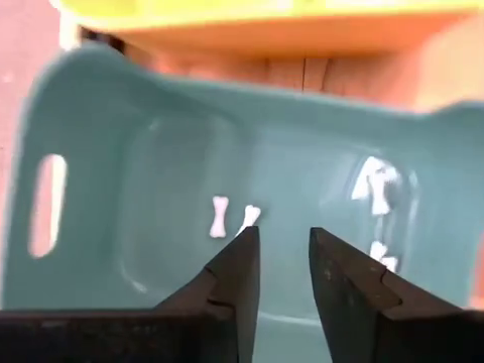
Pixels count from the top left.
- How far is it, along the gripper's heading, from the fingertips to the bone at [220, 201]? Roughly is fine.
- 88mm
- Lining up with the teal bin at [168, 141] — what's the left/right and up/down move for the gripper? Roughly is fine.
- 65mm left / 11mm up
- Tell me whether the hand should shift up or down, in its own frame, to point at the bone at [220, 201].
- down
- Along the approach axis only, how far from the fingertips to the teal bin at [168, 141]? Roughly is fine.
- 103mm
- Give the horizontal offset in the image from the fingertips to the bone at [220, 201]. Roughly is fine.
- 32mm left
